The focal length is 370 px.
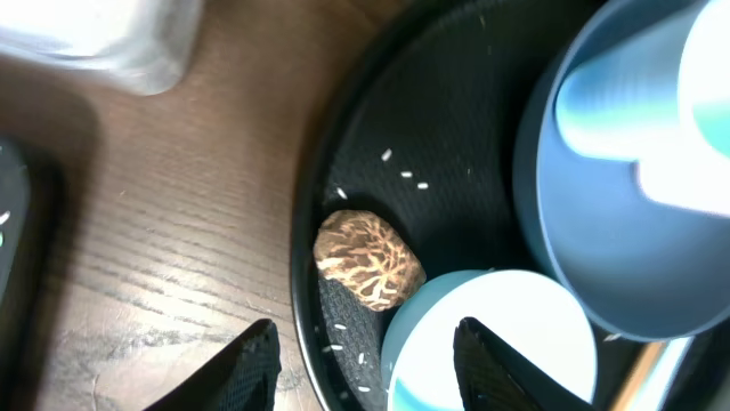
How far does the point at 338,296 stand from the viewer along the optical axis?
20.4 centimetres

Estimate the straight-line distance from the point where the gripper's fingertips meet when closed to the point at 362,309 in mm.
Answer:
117

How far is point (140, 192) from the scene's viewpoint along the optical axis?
178 mm

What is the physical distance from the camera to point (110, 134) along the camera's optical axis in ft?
0.564

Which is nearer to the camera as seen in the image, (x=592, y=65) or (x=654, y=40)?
(x=654, y=40)

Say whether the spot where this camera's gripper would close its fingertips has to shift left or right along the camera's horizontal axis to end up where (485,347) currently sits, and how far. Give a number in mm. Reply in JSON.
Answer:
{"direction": "right", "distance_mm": 25}

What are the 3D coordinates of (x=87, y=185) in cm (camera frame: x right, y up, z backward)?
(-13.1, 0.9, -17.1)

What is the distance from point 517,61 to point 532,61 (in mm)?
11

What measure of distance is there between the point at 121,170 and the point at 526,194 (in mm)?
200

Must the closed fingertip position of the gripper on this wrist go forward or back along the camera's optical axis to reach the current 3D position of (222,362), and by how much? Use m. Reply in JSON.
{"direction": "back", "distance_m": 0.027}

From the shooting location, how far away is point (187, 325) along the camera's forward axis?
0.619ft

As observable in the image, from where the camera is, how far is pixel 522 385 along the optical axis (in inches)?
2.37

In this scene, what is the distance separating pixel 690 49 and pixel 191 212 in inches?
9.16

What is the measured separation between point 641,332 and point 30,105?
1.084ft

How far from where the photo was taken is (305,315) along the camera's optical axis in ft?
0.601

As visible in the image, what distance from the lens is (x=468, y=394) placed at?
8.5 centimetres

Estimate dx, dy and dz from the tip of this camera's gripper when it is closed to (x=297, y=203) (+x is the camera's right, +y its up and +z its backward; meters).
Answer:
(-0.034, 0.035, -0.088)

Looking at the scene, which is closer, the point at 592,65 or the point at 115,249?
the point at 115,249

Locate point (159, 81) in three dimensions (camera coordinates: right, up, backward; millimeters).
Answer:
(-95, 56, -167)

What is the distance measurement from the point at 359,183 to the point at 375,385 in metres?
0.118

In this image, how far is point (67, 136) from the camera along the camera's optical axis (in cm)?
16.8

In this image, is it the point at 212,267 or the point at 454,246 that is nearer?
the point at 212,267

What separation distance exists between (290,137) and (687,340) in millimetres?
327

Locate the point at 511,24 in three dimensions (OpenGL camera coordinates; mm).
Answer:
(86, 109, -221)

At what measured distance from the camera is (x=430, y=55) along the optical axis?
0.684 feet
